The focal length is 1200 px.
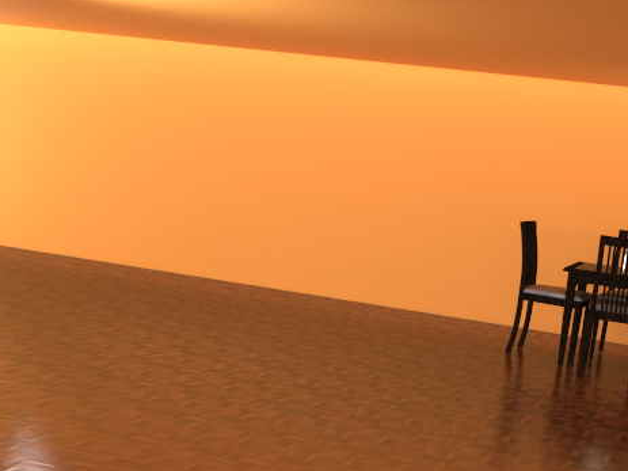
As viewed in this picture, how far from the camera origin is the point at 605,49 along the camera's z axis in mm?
5734

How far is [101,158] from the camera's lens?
9.53 meters

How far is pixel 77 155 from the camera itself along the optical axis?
959 cm

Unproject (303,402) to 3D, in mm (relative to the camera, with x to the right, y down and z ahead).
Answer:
(-47, 722, 5173)

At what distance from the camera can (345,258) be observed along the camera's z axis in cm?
889

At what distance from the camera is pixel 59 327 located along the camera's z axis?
6.34 metres

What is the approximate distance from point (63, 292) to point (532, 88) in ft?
11.4

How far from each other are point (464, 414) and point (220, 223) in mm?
4245

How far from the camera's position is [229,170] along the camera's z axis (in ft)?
30.1

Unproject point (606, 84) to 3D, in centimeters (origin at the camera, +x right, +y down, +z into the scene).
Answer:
(190, -98, 781)

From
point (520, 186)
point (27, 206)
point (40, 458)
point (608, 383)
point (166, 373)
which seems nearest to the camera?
point (40, 458)

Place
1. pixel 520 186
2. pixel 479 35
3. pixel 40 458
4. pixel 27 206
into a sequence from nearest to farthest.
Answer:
pixel 40 458, pixel 479 35, pixel 520 186, pixel 27 206

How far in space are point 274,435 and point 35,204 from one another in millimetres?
5682

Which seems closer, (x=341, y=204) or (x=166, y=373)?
(x=166, y=373)

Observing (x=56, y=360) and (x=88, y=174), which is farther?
(x=88, y=174)

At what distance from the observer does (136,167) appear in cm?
943

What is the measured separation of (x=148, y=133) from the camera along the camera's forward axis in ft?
30.8

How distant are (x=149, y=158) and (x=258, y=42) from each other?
1.81m

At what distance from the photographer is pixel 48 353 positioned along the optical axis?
18.4 ft

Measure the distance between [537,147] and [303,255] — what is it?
1.91 m

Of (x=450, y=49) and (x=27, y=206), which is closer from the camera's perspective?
(x=450, y=49)

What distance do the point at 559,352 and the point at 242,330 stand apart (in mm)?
1863

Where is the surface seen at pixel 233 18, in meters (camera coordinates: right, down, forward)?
(-0.42, -1.15, 6.53)
